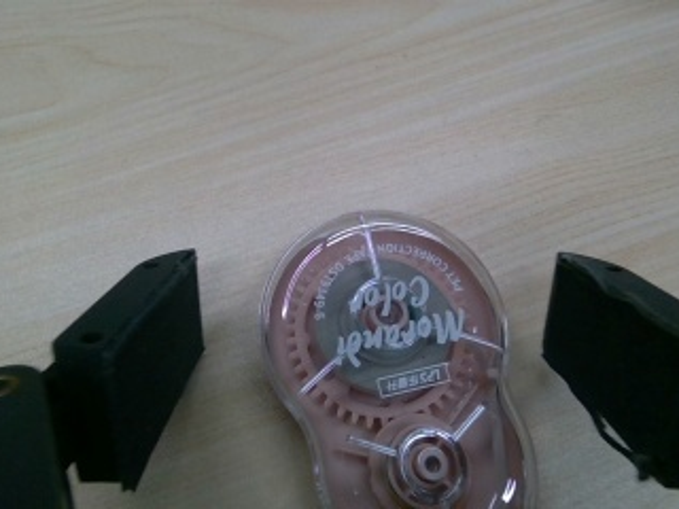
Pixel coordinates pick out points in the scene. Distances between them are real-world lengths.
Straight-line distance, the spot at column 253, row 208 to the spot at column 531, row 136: 8.4 cm.
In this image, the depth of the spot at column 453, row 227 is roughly 12.1 cm.
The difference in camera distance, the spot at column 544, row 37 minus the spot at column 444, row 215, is 3.5 cm.
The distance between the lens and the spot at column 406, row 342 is 9.6 cm.
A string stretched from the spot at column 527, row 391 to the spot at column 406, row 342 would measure 3.2 cm.
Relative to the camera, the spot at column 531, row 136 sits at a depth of 13.7 cm.
